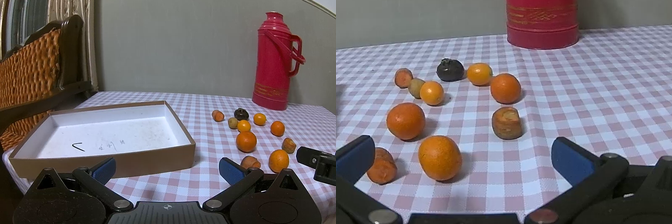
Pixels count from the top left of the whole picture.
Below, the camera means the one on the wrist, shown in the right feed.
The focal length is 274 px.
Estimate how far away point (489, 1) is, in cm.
62.6
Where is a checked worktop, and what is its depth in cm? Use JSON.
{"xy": [617, 89], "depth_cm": 32.7}
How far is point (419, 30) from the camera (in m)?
0.672
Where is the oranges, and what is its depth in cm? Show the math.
Pixel: (440, 158)
Edges: (432, 135), (447, 181)
Span in pixels = √((447 − 432)² + (181 − 135)²) = 48 px
Real span ≈ 4.0 cm
Depth = focal length × real span ÷ span in pixels = 274 × 4.0 ÷ 48 = 22.8 cm
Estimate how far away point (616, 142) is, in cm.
23.4
